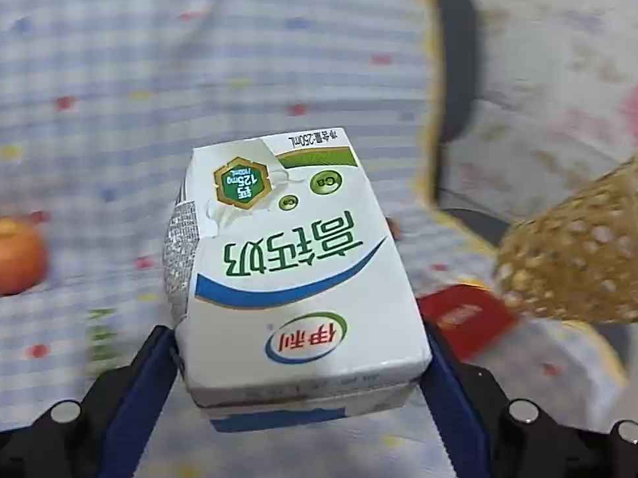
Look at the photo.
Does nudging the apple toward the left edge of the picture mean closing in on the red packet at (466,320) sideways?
No.

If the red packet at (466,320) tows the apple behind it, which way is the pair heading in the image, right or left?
Right.

